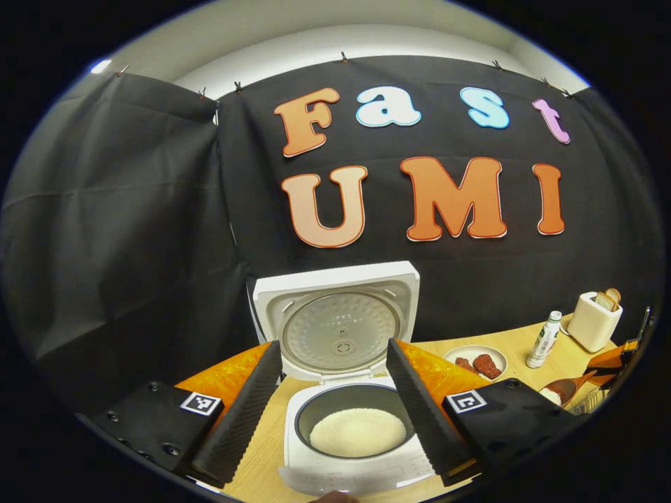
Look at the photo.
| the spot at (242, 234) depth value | 964 mm |
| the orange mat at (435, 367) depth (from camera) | 97 mm |
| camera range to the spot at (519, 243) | 570 mm |
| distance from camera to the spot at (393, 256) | 748 mm |
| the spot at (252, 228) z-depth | 949 mm |
